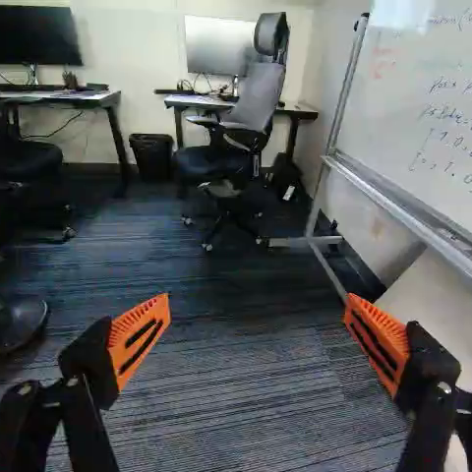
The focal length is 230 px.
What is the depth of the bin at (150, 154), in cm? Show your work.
Real size ~ 46.0 cm
Opposite edges: (150, 134), (150, 182)
Size in the image = 182 - 134 = 48 px
Depth = focal length * real size / size in the image = 230 * 46.0 / 48 = 220.4 cm
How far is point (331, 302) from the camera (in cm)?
136.2
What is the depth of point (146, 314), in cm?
15.2
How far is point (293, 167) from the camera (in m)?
2.36
